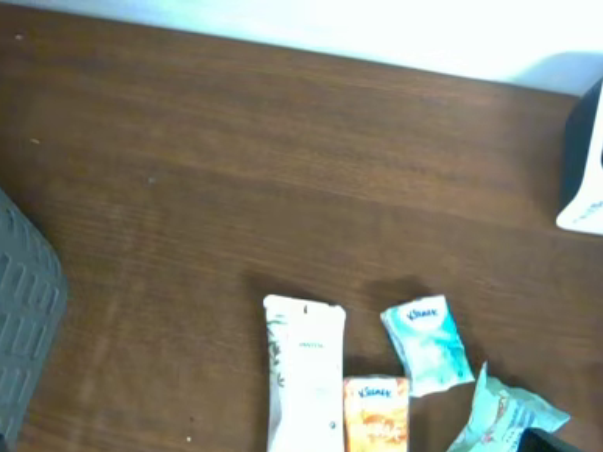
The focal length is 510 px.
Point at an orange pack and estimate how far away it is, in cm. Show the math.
Location: (376, 395)
Endpoints: (346, 427), (407, 427)
Apparent size = 407 - 346 = 61 px
Actual size ≈ 4.8 cm
Depth = focal length * actual size / apparent size = 510 * 4.8 / 61 = 40.1 cm
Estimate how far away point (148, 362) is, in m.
0.441
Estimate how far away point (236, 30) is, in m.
0.515
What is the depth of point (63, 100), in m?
0.508
